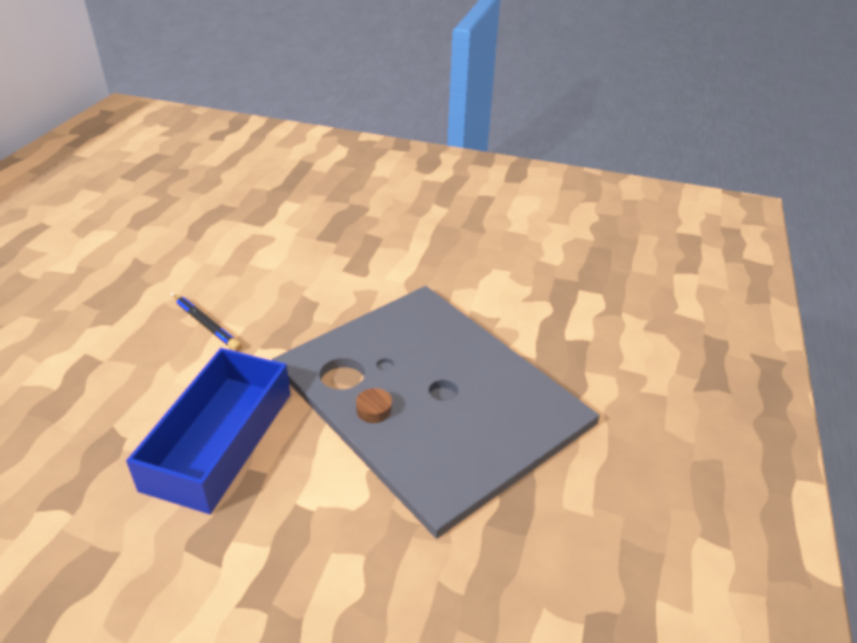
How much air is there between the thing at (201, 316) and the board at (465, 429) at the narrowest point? 1 in.
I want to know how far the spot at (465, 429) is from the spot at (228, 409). 6 in.
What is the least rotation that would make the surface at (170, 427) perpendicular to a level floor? 0 deg.
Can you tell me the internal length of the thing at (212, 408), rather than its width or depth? 4 in.
